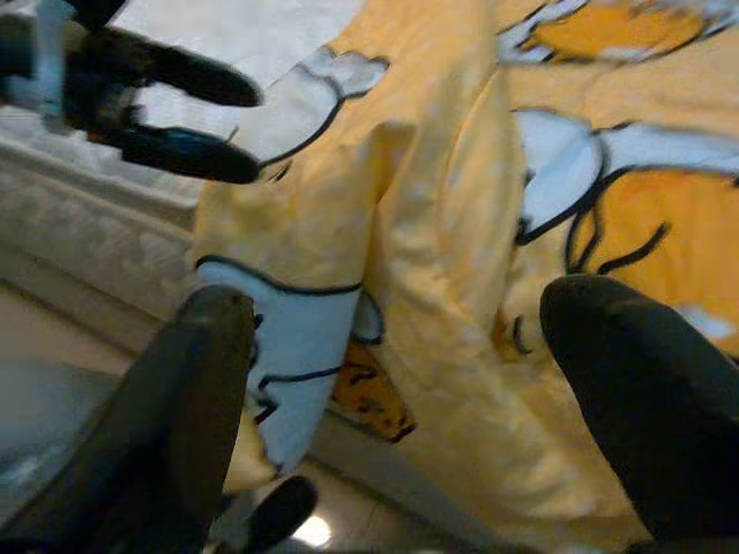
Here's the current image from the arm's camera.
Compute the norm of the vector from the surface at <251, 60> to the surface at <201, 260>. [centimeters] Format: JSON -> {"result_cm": 22.8}
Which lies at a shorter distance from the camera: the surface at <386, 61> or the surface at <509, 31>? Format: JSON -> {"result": "surface at <386, 61>"}
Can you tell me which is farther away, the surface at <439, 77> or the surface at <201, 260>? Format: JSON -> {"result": "surface at <201, 260>"}
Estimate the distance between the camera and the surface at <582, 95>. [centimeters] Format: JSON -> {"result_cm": 35.3}
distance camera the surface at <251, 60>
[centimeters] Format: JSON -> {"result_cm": 46.3}
